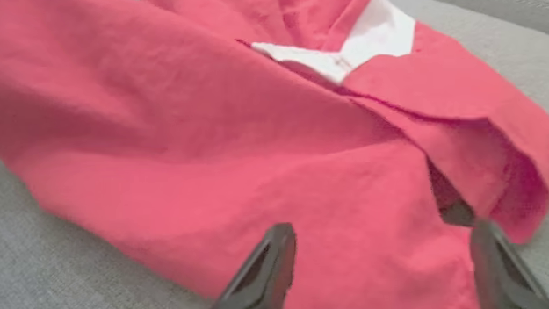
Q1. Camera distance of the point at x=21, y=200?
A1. 22.5 cm from the camera.

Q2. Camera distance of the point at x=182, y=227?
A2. 16.1 cm from the camera.

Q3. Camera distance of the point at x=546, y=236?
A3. 15.4 cm from the camera.

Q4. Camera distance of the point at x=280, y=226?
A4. 10.5 cm from the camera.

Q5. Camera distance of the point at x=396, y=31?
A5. 25.8 cm from the camera.

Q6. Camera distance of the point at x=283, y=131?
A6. 18.3 cm from the camera.

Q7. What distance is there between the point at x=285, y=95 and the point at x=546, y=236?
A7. Roughly 12.1 cm.

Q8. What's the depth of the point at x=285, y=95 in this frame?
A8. It's about 18.2 cm away.

